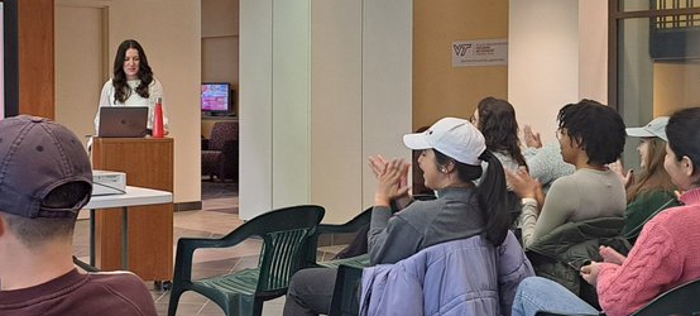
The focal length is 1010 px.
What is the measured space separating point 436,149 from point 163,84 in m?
7.76

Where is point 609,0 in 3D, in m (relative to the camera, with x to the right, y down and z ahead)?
(2.62, -1.60, 10.50)

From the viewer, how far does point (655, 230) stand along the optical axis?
10.1ft

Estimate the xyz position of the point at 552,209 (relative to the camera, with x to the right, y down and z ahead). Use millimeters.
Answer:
(794, 199, 4116)

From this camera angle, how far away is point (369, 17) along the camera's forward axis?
8.37 meters

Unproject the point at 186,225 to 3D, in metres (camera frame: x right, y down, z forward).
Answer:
(-1.62, 0.67, 9.94)

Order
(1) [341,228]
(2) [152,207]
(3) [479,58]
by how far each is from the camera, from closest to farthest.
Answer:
(1) [341,228]
(2) [152,207]
(3) [479,58]

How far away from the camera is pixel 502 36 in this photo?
12.9m

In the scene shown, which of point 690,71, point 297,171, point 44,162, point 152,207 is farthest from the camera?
point 690,71

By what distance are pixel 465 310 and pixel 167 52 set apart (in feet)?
26.4

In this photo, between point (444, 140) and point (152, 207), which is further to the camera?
point (152, 207)

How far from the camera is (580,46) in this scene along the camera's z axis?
33.4 feet

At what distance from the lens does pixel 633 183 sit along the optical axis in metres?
4.92

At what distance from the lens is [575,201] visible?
4113mm

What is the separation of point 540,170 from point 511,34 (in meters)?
5.76

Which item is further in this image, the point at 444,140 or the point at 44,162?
the point at 444,140

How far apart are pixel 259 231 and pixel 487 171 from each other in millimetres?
1374

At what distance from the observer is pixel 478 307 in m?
3.37

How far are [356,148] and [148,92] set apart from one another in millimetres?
1853

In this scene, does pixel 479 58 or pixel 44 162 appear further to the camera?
pixel 479 58

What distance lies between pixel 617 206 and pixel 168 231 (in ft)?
10.8

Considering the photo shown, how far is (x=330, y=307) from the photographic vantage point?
3.87 m

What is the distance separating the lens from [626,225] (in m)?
4.70
